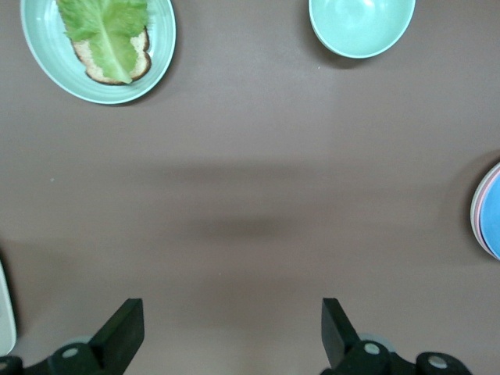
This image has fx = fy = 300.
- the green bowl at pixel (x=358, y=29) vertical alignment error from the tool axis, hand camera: Up: 26.3 cm
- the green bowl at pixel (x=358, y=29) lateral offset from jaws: Right: 15.6 cm
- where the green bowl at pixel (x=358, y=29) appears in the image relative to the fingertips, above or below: Above
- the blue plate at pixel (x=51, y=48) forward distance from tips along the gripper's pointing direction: 26.9 cm
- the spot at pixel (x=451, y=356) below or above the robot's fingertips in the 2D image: Below
